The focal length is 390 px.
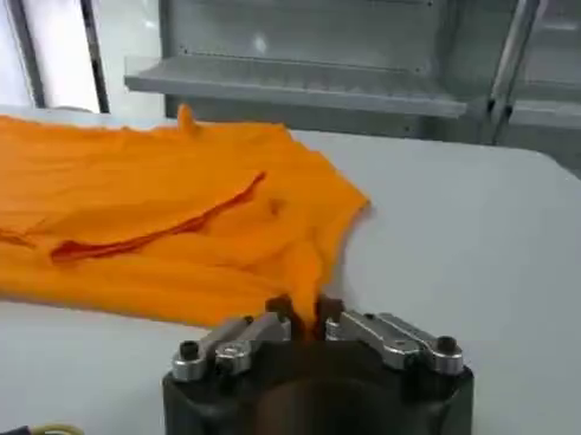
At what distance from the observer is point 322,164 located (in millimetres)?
414

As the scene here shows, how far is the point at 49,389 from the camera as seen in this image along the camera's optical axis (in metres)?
0.176

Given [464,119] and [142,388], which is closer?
[142,388]

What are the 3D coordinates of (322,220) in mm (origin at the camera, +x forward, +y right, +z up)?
(311, 25, -2)

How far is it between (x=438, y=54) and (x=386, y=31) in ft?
0.615

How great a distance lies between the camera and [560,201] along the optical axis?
1.279ft

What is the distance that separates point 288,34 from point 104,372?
51.30 inches

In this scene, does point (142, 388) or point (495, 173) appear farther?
point (495, 173)

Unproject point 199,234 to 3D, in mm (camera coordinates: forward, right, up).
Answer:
(287, -66, -13)

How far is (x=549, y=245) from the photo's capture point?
1.032 feet

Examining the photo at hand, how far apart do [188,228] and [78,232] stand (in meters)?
0.077

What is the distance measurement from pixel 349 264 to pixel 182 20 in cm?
130.2

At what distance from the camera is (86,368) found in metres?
0.187

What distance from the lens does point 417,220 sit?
1.106 ft

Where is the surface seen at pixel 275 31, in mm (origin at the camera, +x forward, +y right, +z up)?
(1297, -50, 612)

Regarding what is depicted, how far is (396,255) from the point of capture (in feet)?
0.944

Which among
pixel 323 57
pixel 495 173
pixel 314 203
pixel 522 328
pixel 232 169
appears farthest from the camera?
pixel 323 57

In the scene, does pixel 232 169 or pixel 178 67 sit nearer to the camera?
pixel 232 169

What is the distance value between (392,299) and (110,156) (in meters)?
0.327

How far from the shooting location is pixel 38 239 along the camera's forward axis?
267 mm

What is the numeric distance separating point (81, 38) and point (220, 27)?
26.71 inches

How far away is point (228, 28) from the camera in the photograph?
1.307 meters

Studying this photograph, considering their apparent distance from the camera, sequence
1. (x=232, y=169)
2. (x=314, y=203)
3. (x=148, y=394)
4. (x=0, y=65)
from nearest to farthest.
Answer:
(x=148, y=394) < (x=314, y=203) < (x=232, y=169) < (x=0, y=65)
